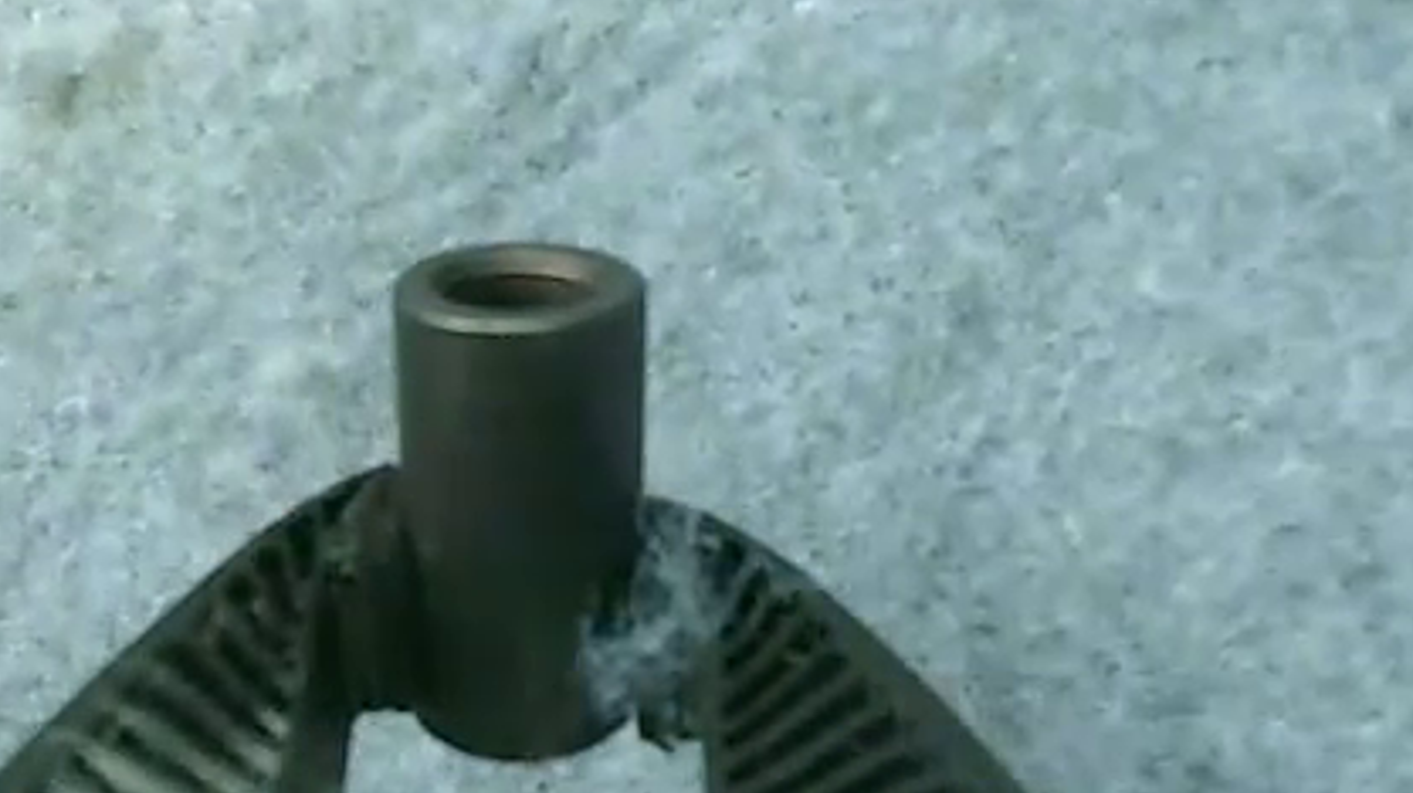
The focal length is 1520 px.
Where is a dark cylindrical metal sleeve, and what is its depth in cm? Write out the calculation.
Location: (523, 337)
Opposite edges: (518, 245), (532, 756)
Size in the image = sqrt((532 - 518)^2 + (756 - 245)^2) = 511 px
Physical size ≈ 3.8 cm
Distance = focal length * physical size / size in the image = 1520 * 3.8 / 511 = 11.3 cm
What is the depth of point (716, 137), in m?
0.160
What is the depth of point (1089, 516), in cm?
14.9
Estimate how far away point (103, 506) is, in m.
0.172
